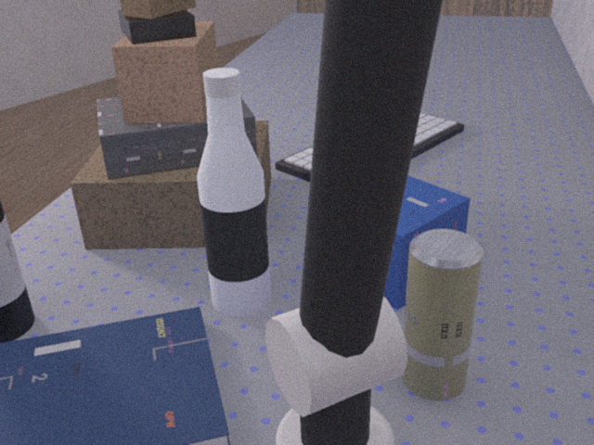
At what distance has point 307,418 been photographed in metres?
0.40

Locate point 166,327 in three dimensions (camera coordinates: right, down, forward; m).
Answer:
(-0.118, 0.096, 0.567)

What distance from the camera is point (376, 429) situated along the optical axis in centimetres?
43.4

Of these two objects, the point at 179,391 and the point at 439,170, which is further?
the point at 439,170

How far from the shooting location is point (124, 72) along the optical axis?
2.169 ft

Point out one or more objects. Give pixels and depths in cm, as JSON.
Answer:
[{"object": "can", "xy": [440, 311], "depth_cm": 45.5}, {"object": "bottle", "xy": [232, 203], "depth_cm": 54.7}, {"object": "box", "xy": [165, 77], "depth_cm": 66.1}]

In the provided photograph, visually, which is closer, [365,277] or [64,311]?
[365,277]

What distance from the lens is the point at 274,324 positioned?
1.256 ft

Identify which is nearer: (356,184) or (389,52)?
(389,52)

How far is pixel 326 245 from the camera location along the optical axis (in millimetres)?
316

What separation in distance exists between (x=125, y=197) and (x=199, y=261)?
0.354 ft

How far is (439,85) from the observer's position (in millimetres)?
1230

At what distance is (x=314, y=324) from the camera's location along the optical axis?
35.4 cm

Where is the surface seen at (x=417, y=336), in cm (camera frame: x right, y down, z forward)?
(9.2, 8.7, 47.7)

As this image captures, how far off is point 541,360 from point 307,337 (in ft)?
0.91

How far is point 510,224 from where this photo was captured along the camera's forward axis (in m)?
0.74

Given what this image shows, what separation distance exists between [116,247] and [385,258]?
0.47 m

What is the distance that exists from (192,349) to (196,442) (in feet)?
0.33
